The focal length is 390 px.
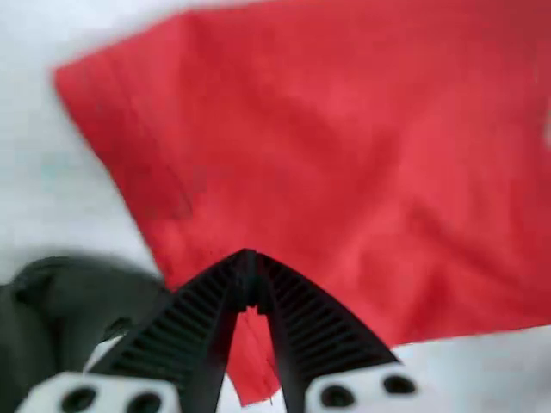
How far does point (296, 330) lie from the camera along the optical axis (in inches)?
3.62

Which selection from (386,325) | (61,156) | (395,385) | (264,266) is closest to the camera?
(395,385)

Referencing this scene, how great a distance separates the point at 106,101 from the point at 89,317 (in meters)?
0.089

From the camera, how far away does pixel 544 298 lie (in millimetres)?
191

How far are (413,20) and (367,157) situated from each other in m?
0.053

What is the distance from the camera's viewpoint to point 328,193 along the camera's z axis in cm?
16.9

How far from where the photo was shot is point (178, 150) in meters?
0.151

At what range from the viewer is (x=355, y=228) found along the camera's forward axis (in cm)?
17.6

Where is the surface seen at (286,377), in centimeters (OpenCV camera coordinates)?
(0.3, 3.9, 8.9)

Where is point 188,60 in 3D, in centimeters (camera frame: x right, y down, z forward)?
(-3.0, -5.1, 13.5)

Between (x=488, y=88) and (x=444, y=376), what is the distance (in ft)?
0.503

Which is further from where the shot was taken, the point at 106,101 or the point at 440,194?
the point at 440,194

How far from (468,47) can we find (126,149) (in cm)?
13.2

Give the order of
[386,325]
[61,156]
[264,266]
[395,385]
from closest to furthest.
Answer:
[395,385], [264,266], [61,156], [386,325]

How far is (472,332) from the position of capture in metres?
0.200

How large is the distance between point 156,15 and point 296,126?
6.2cm

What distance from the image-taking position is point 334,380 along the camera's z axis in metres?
0.075

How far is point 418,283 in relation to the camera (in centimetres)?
18.7

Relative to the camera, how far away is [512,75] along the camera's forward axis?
146 millimetres

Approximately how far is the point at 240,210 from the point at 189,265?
3.5 centimetres

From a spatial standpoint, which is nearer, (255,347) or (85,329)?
(85,329)

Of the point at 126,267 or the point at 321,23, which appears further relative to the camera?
the point at 126,267

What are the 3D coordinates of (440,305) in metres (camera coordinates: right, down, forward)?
(0.082, 0.049, 0.194)
